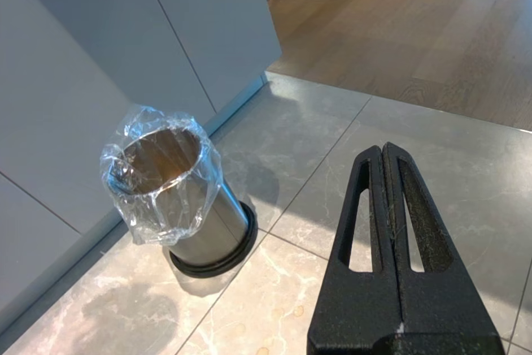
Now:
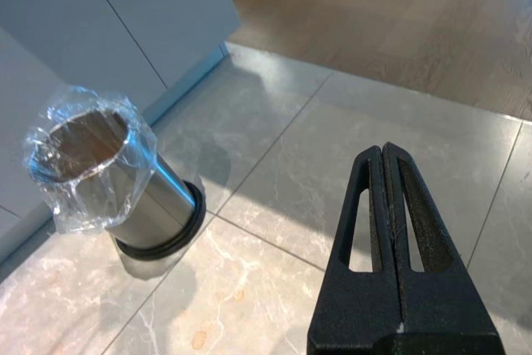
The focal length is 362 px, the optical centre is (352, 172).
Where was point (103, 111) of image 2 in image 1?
[173, 129]
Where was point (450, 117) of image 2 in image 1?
[491, 137]
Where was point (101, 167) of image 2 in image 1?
[179, 179]
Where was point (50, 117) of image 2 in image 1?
[126, 134]
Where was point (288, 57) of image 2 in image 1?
[326, 85]
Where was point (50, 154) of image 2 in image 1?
[125, 169]
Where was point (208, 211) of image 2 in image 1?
[260, 229]
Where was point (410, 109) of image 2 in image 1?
[451, 131]
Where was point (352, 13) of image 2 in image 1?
[384, 43]
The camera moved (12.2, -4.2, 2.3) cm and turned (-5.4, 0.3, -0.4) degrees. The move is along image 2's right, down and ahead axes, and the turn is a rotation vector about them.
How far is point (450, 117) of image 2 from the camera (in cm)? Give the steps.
Same point in image 1: (491, 137)
Lens distortion: small
With the camera's turn undone = (491, 137) rotated by (5.4, -0.3, 0.4) degrees = (491, 103)
Shift in x = 491 - 450 = 41 px
Pixels from centre = 491 - 352 = 139 px
Depth = (focal length * move right - pixels from centre * move ahead) / shift = (362 * 12.2 - 139 * 2.3) / 41 = (4416.4 - 319.7) / 41 = 4096.7 / 41 = 99.9 cm
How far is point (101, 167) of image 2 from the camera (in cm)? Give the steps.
Same point in image 1: (179, 179)
Lens distortion: small
With the camera's turn undone = (179, 179) rotated by (5.4, -0.3, 0.4) degrees = (176, 144)
Shift in x = 176 - 101 = 75 px
Pixels from centre = 176 - 352 = -176 px
Depth = (focal length * move right - pixels from centre * move ahead) / shift = (362 * 12.2 - (-176) * 2.3) / 75 = (4416.4 - (-404.8)) / 75 = 4821.2 / 75 = 64.3 cm
